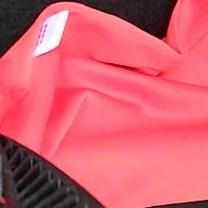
Q1. Please compute the straight-line distance between the red shirt at x=200, y=99 and the surface at x=88, y=81. Answer in cm. Return JSON.
A1. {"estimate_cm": 5.4}

Q2. Please compute the straight-line distance between the surface at x=41, y=44 and the surface at x=105, y=39. Answer in cm. Return JSON.
A2. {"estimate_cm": 3.0}

Q3. Please compute the straight-line distance between the surface at x=35, y=2 and the surface at x=71, y=44. Answer in cm. Return JSON.
A3. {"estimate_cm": 4.1}

Q4. Please compute the straight-line distance between the surface at x=91, y=164 and the surface at x=178, y=106. Answer in cm. Return JSON.
A4. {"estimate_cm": 4.9}

Q5. I want the depth gap: how far behind the surface at x=41, y=44 is the surface at x=178, y=106 in cm? Return JSON.
A5. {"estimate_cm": 3.2}

Q6. If I'm looking through this camera, how far away is the surface at x=35, y=2 in cm? Return JSON.
A6. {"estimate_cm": 21.0}

Q7. Quick one: depth of the red shirt at x=200, y=99 in cm? Return JSON.
A7. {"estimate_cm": 20.9}

